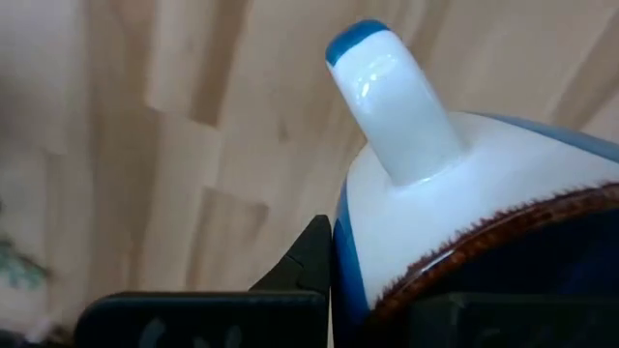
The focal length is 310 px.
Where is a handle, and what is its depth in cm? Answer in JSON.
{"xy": [387, 106], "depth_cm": 6.1}
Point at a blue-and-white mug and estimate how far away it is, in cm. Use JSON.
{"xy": [464, 193], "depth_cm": 5.7}
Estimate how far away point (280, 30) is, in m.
0.166
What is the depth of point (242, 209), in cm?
20.7
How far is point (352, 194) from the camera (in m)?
0.078
